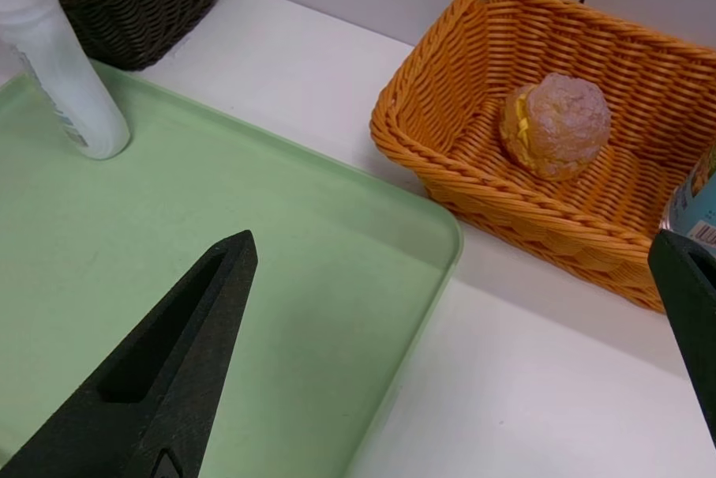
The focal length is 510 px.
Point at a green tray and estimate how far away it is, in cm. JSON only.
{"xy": [135, 242], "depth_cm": 34.6}
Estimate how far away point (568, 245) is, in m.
0.32
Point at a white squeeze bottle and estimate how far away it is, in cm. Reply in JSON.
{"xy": [52, 68], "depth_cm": 31.0}
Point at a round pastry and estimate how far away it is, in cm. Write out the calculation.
Pixel: (554, 126)
Edge pixels: (507, 152), (607, 103)
Span in the image = √((607 − 507)² + (152 − 103)²) = 111 px
Physical span ≈ 7.5 cm
Distance from the camera = focal length × physical span ÷ span in the image = 510 × 7.5 ÷ 111 = 34.5 cm
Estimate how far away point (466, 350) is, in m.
0.33
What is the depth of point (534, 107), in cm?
35.1
